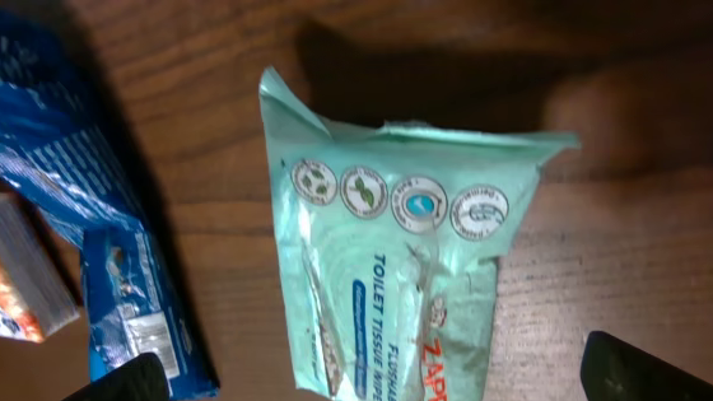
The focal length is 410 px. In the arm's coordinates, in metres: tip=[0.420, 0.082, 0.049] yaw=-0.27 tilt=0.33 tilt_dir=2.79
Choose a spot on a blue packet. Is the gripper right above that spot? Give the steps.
Blue packet: pixel (32, 126)
Spot straight below the gripper: (390, 318)
Gap right in the picture: about -0.130 m
Gap up in the picture: about 0.046 m
Picture right, in the arm's axes = (cos(yaw), sin(yaw)) = (cos(-0.27), sin(-0.27)) = (0.964, -0.267)
Picture up, in the arm's axes = (-sin(yaw), cos(yaw)) = (0.267, 0.964)
Move = gap right * picture right + gap up * picture up = -0.130 * (0.964, -0.267) + 0.046 * (0.267, 0.964) = (-0.113, 0.079) m
Goal = tip + move = (0.420, 0.082) + (-0.113, 0.079) = (0.307, 0.161) m
Length of the move = sqrt((-0.113)^2 + 0.079^2) = 0.138 m
Lined up (within 0.02 m)? 0.138 >= 0.02, so no
